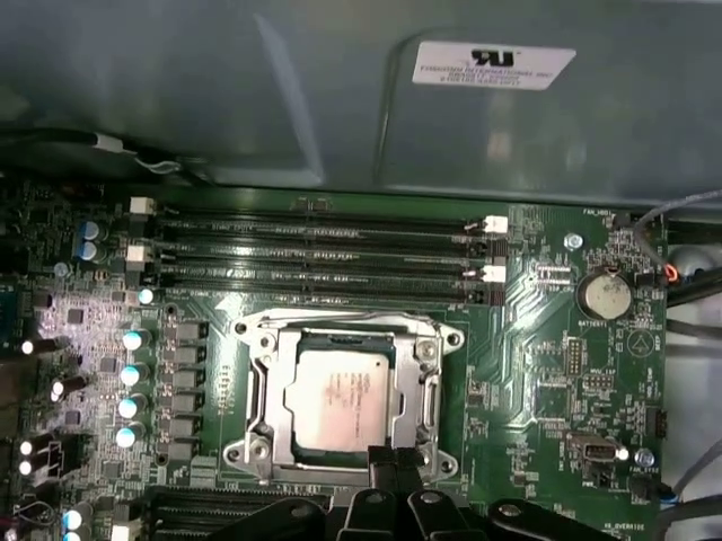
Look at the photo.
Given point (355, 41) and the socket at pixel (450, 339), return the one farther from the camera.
The socket at pixel (450, 339).
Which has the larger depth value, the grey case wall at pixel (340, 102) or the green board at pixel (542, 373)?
The green board.
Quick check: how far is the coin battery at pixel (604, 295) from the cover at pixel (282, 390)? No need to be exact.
Roughly 15 centimetres.
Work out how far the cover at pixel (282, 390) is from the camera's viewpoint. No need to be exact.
Roughly 19 centimetres.
